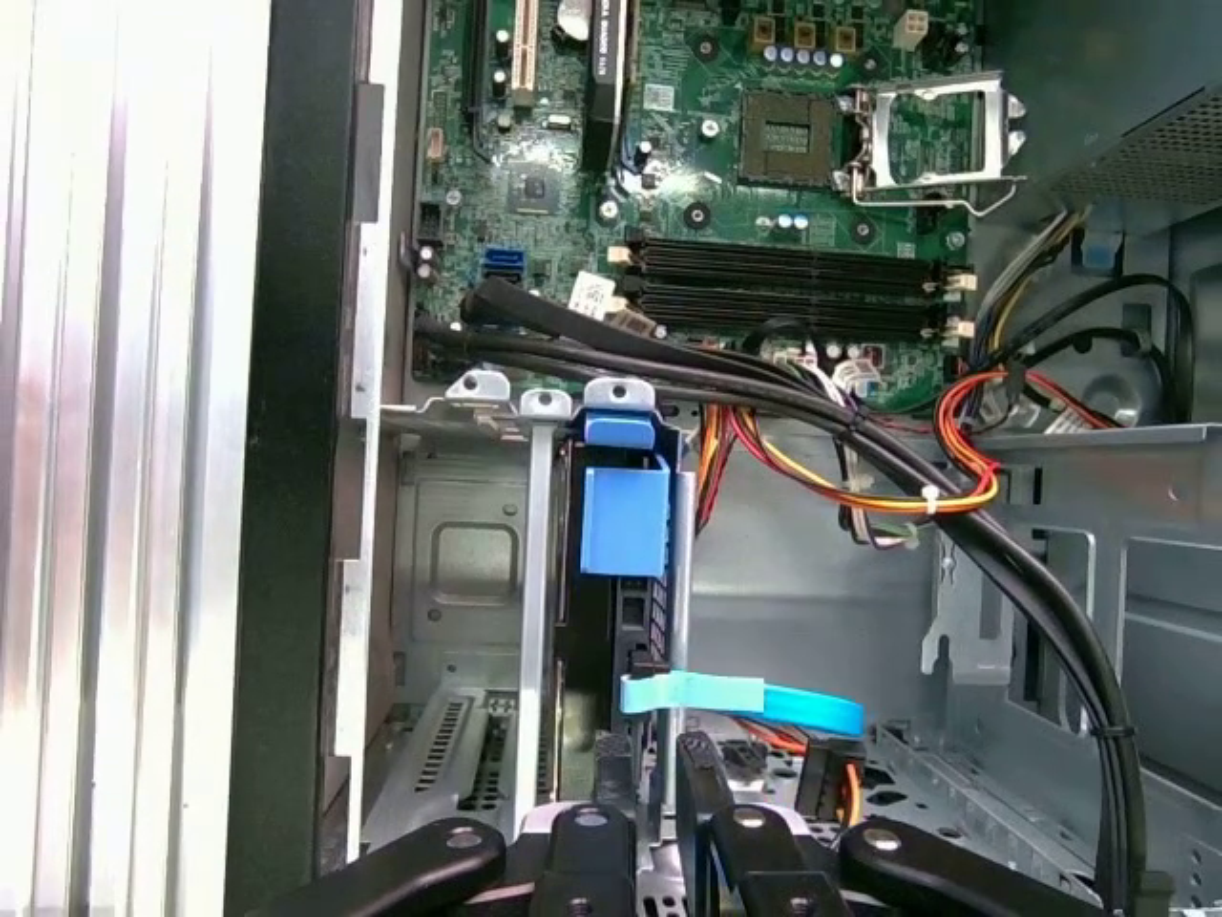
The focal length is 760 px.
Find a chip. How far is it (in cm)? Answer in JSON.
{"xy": [787, 128], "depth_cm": 33.4}
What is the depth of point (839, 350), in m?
0.327
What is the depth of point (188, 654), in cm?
32.8
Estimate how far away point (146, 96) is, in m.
0.326
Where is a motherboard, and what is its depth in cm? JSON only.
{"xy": [634, 161], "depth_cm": 32.7}
